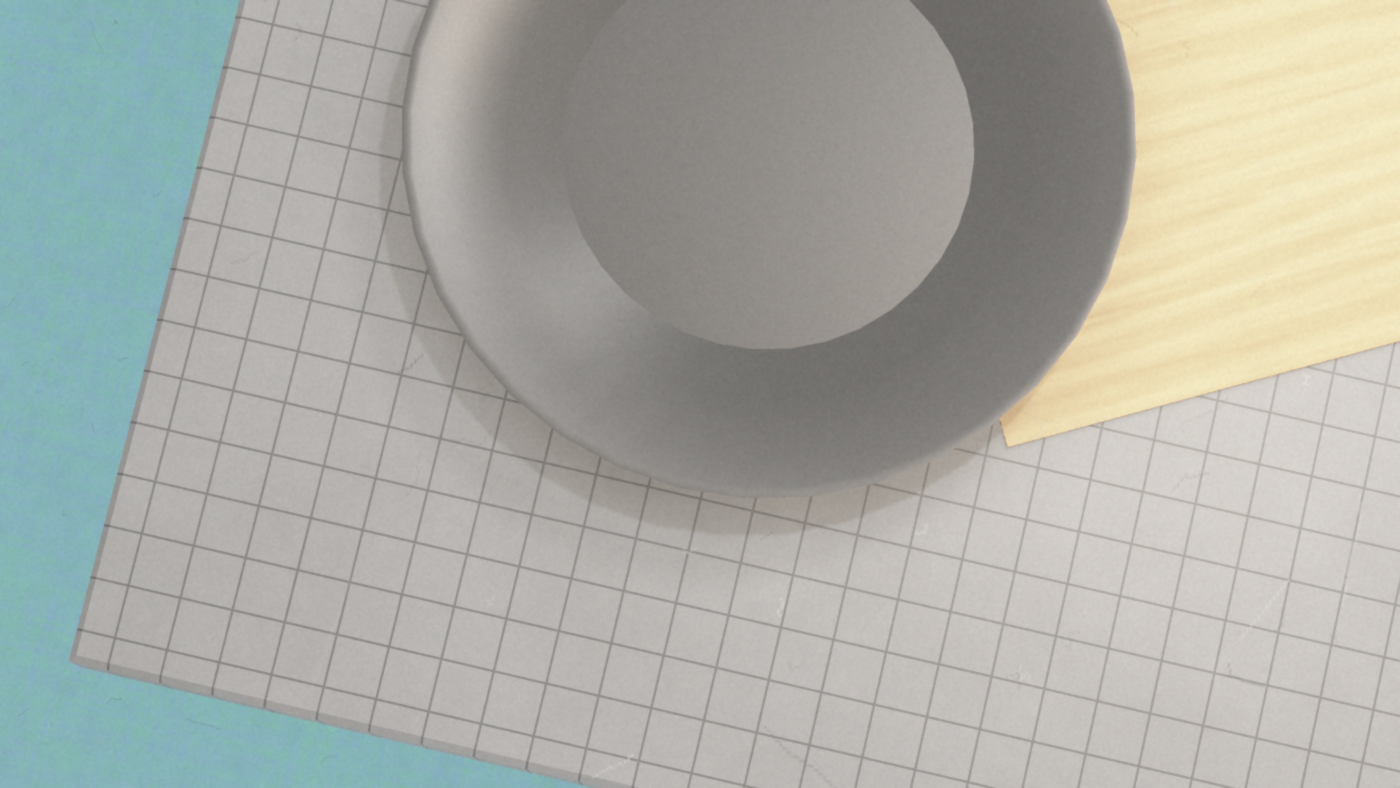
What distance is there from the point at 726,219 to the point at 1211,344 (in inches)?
5.32

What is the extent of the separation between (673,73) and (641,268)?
0.055 meters

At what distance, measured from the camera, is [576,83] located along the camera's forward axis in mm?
1012

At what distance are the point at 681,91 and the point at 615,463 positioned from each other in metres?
0.107

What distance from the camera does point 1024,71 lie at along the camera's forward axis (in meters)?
1.005

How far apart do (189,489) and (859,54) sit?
0.216 m

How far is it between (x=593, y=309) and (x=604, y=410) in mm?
30

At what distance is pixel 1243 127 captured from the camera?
1.013m

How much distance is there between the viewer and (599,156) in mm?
1009

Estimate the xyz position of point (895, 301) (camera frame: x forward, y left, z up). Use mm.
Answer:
(1002, -53, 25)

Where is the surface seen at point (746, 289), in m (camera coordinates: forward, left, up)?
(1.003, -0.013, 0.028)

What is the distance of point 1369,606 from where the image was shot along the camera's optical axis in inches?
39.17

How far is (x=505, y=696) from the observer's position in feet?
3.258

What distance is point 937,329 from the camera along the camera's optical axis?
3.267 feet

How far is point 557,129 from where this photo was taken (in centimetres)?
100.9

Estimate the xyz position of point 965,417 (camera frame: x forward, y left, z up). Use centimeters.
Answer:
(98.3, -7.0, -0.6)

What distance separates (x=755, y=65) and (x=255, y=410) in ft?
0.541

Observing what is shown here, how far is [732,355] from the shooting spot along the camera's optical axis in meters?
0.999
